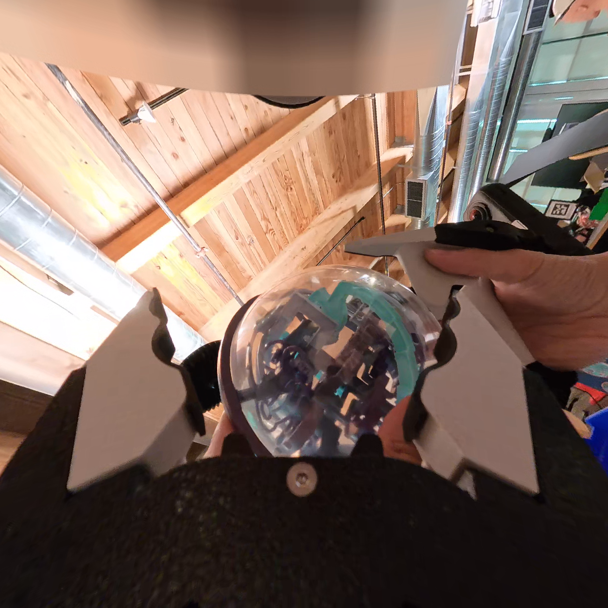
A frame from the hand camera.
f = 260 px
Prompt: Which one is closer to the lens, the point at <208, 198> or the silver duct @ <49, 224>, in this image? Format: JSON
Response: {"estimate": "silver duct @ <49, 224>"}

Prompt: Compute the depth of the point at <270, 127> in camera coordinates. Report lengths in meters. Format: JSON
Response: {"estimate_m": 2.6}

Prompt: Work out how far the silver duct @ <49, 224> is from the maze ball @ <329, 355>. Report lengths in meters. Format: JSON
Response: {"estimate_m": 1.7}

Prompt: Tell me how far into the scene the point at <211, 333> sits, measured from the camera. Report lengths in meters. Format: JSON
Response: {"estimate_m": 2.9}

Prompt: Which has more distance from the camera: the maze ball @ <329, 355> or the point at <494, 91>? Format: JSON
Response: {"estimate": "point at <494, 91>"}

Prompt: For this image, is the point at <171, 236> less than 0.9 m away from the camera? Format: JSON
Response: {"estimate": false}

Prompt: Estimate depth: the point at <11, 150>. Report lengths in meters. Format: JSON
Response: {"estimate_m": 1.5}

